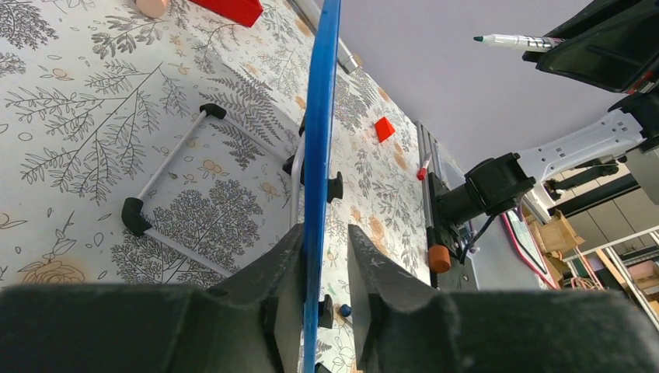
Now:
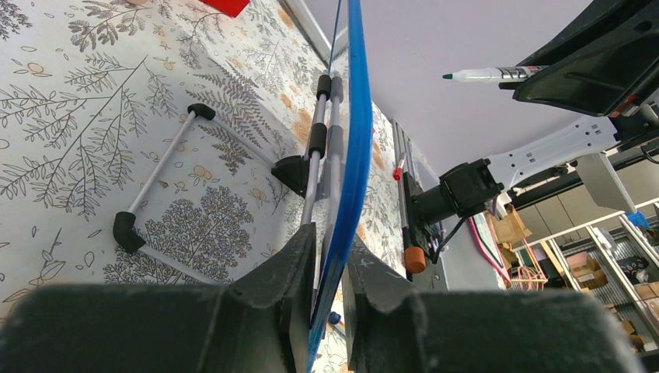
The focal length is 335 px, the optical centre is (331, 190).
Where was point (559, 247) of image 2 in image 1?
[618, 256]
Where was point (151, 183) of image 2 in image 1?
[160, 174]
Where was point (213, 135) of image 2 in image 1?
[224, 133]
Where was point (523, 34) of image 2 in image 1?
[550, 24]
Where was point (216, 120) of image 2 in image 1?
[228, 119]
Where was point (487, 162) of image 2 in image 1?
[517, 155]
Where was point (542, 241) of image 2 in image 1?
[598, 249]
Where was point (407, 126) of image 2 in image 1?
[433, 128]
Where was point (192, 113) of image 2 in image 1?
[203, 112]
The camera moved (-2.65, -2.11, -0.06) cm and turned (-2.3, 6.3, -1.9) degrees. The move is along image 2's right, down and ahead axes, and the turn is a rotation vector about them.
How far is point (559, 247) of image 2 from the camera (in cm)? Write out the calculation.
Same point in image 1: (618, 256)
Lens distortion: small
Corrected for the turn = (618, 256) rotated by (2.3, -6.3, 1.9) degrees = (556, 245)
Shift in x = 556 - 559 = -3 px, too small to triangulate
Depth: about 402.3 cm
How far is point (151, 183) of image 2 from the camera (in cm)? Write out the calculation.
Same point in image 1: (160, 174)
Lens distortion: small
Corrected for the turn = (160, 174) rotated by (2.3, -6.3, 1.9) degrees = (111, 152)
Shift in x = 111 - 151 = -40 px
Pixels from centre = 111 - 331 = -220 px
Depth = (focal length * move right - pixels from centre * move ahead) / shift = (335 * (-2.65) - (-220) * (-0.06)) / (-40) = (-887.75 - 13.2) / (-40) = -900.95 / (-40) = 22.5 cm
